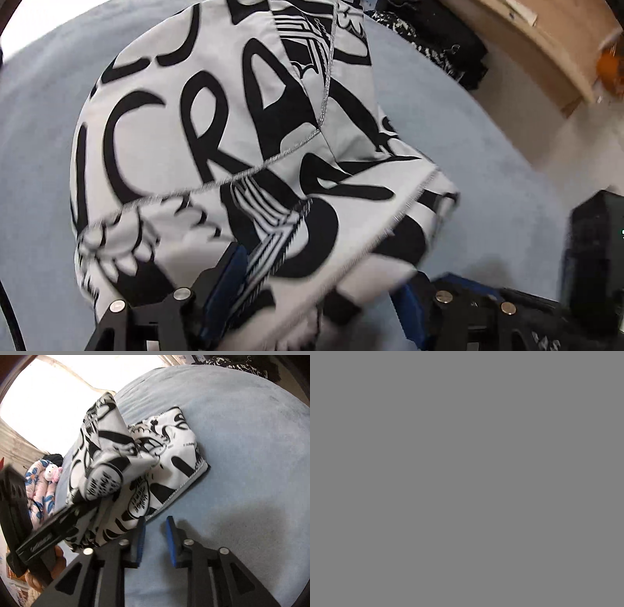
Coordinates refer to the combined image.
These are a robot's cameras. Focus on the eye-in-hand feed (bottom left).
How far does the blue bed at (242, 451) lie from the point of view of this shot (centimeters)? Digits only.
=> 11.4
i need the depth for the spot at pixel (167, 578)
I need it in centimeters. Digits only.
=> 10.7
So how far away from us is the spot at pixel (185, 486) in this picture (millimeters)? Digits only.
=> 136
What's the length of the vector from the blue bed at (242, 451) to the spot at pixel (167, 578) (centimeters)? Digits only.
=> 17.6
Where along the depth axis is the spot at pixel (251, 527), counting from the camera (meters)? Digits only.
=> 0.082
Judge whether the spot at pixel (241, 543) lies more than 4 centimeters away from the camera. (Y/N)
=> Y.
